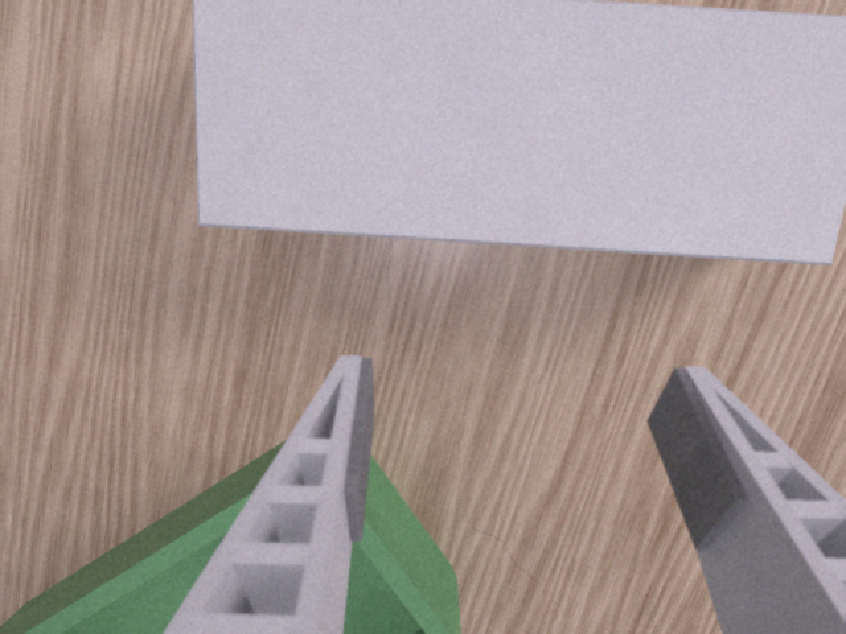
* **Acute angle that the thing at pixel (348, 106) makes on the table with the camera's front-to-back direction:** 89 degrees
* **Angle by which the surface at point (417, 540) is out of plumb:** 0 degrees
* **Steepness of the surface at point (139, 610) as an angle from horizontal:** 0 degrees
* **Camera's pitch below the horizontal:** 78 degrees
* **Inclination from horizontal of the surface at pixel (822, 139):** 0 degrees
